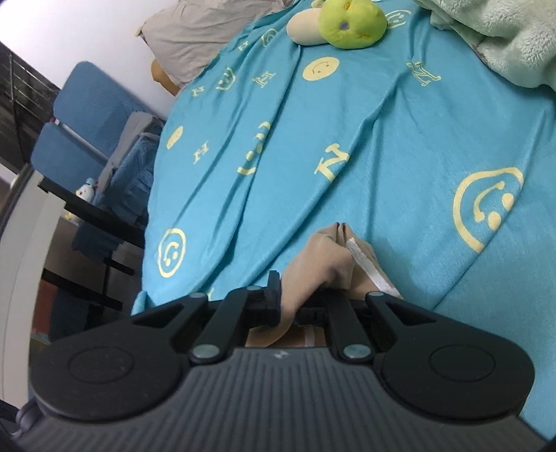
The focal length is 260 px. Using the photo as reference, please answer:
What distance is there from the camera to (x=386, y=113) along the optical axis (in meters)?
0.241

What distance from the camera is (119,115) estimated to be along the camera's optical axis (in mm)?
1053

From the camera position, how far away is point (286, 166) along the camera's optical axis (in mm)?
294

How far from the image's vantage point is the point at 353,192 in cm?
22.0

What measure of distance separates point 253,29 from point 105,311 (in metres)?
1.792

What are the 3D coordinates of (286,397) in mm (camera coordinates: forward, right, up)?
(43, 1, -36)

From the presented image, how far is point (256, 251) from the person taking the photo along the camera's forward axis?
0.255 meters

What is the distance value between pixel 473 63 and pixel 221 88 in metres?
0.513

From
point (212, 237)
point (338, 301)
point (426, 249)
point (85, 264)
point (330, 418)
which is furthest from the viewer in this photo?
point (85, 264)

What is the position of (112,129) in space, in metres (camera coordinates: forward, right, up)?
(1.077, -0.885, 0.450)

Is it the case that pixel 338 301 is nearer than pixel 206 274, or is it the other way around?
pixel 338 301

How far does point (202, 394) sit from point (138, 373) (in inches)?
0.62

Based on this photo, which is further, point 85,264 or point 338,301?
point 85,264

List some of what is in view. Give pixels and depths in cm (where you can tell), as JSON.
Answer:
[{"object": "pale green fleece blanket", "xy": [503, 31]}, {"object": "white ribbed strip", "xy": [365, 264], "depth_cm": 13.8}, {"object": "bedspread", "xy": [347, 138], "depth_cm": 24.9}]

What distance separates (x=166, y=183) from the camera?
0.505m

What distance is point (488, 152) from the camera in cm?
16.7

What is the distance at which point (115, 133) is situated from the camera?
43.27 inches

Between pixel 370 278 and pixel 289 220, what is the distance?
0.398ft
